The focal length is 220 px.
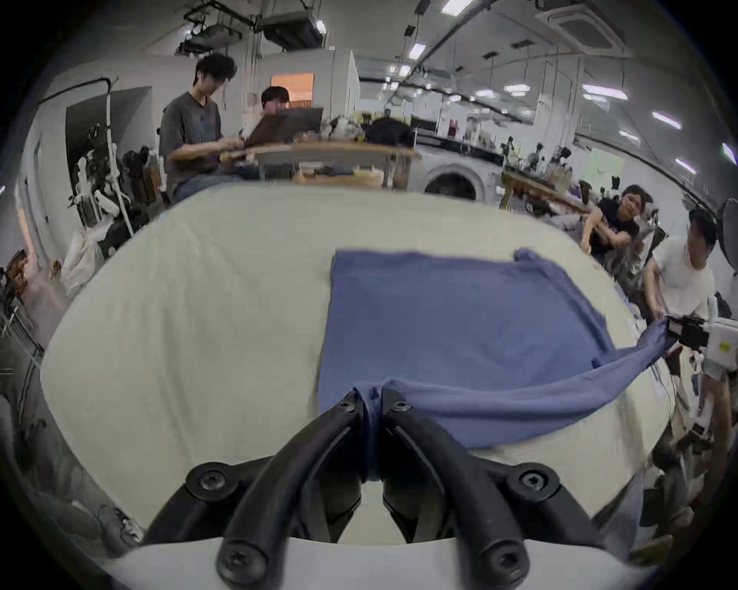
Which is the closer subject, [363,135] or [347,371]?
[347,371]

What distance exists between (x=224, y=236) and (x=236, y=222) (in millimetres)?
80

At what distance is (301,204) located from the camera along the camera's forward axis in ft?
2.08

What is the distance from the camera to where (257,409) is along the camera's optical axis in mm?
198

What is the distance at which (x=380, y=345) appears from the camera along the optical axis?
0.28m

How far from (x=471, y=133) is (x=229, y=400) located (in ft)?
5.20

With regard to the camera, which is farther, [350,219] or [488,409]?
[350,219]

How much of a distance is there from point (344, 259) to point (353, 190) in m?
0.56

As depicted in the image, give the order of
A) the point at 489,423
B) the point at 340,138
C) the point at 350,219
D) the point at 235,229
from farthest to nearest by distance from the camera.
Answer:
the point at 340,138, the point at 350,219, the point at 235,229, the point at 489,423

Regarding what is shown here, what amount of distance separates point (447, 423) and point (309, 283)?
285 millimetres

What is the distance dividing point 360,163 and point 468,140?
695 mm

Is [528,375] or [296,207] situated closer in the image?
[528,375]

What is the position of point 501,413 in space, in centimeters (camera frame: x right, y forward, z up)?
(13.6, 17.7, -12.1)

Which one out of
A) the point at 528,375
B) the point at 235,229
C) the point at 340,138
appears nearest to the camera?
the point at 528,375

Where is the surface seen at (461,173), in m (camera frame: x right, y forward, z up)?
(0.540, 1.092, 0.725)

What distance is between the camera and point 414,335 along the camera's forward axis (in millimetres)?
297

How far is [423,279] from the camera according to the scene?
1.265 feet

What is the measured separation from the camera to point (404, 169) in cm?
110.9

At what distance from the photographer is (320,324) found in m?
0.29

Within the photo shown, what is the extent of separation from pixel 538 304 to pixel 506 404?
0.29 meters

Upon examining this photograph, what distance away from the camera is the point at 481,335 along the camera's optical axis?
1.003 ft

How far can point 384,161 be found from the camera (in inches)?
43.09

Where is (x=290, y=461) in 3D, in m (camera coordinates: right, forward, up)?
(-0.026, 0.057, -0.055)
